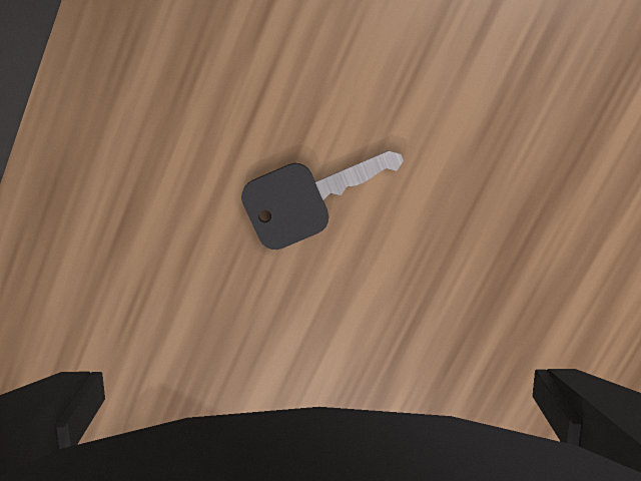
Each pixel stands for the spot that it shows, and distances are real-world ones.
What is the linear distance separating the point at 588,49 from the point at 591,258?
2.53 inches

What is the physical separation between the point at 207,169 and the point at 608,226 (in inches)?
4.98

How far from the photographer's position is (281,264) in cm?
20.2

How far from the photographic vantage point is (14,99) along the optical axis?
187mm

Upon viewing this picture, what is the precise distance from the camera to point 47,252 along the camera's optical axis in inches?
7.79

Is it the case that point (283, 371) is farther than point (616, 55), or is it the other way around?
point (283, 371)

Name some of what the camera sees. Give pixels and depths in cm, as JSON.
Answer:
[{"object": "key", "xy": [302, 197], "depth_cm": 19.3}]

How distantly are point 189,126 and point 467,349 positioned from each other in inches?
4.47

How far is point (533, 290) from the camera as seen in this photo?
0.679ft

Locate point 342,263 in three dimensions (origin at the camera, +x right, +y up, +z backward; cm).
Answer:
(0.7, -0.7, -20.2)

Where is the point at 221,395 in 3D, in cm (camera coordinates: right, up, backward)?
(-3.3, -5.1, -21.2)

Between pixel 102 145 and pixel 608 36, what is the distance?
15.2cm

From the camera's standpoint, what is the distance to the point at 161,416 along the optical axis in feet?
0.701

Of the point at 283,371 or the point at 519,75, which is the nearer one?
the point at 519,75

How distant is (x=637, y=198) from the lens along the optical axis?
0.200 metres

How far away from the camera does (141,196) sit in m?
0.195

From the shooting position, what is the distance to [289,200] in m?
0.194
